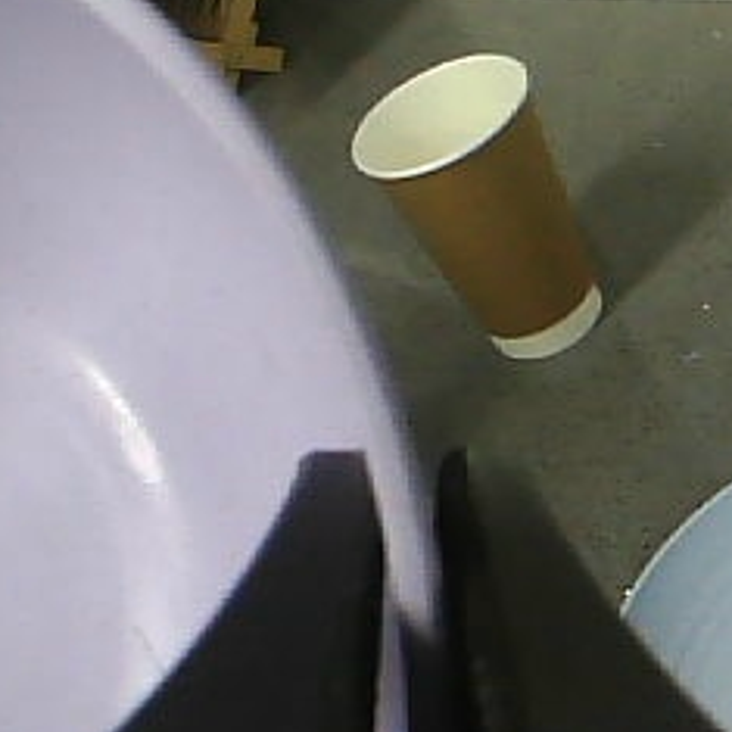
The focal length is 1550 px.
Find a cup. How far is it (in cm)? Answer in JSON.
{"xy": [490, 141], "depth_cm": 67.2}
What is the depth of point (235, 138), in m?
0.118
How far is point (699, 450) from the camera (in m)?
0.640
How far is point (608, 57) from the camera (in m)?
0.947
